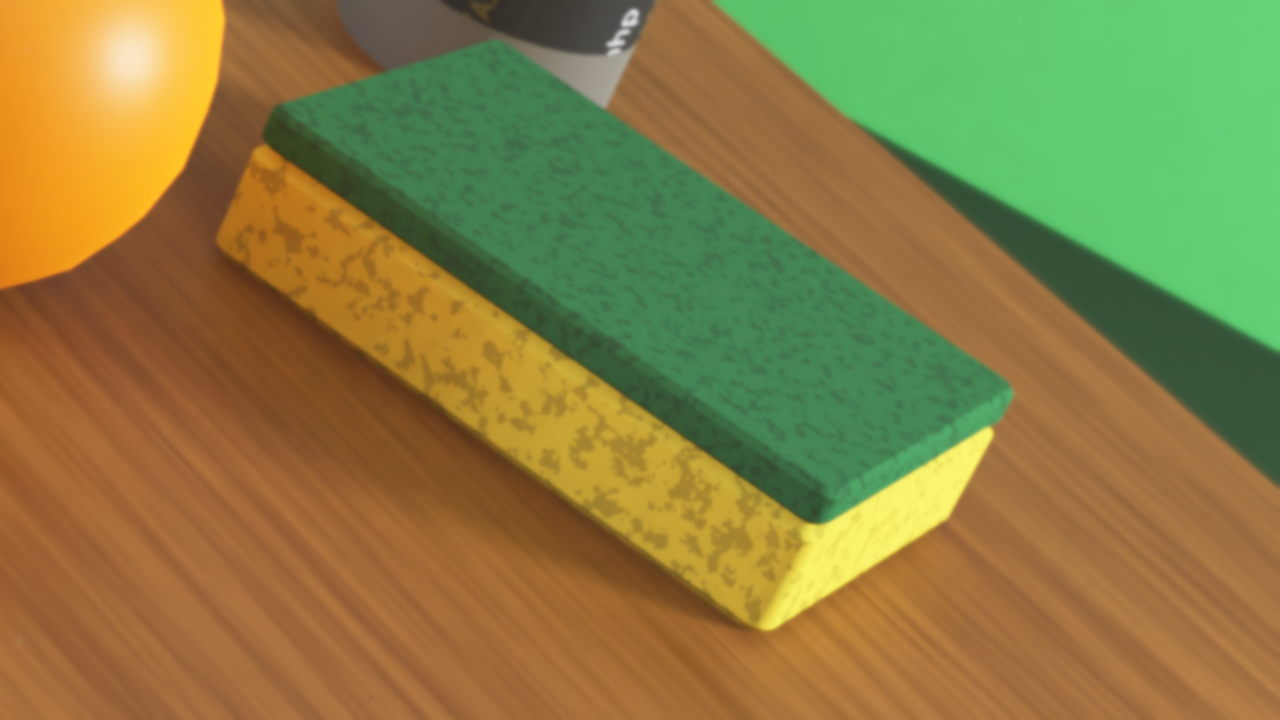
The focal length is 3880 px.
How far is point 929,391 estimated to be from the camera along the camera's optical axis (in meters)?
0.54

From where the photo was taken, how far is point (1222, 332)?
146.8 centimetres

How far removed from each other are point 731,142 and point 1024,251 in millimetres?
813

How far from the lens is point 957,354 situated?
1.817 feet

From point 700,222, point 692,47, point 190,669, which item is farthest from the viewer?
point 692,47

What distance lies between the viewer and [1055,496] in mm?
587

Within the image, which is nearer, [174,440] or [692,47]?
[174,440]

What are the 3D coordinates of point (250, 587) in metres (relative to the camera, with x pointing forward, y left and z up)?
(0.471, 0.047, -0.028)

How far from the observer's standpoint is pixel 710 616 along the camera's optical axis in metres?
0.51

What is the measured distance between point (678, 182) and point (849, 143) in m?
0.11

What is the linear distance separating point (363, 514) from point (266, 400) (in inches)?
0.97

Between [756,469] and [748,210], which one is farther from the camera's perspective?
[748,210]

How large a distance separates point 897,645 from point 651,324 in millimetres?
55

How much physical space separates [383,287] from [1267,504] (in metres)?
0.17

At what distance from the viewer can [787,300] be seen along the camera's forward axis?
545mm

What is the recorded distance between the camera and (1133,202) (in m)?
1.47

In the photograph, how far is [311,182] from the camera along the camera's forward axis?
0.53 meters

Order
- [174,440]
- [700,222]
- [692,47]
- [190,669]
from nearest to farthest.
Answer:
[190,669] → [174,440] → [700,222] → [692,47]

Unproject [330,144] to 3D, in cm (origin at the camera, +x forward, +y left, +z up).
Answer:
(52.6, 4.2, 2.9)

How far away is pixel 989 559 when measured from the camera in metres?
0.56

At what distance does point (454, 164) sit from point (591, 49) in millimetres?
83

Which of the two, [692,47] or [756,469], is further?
[692,47]

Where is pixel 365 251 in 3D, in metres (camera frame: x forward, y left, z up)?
(0.526, 0.037, 0.015)
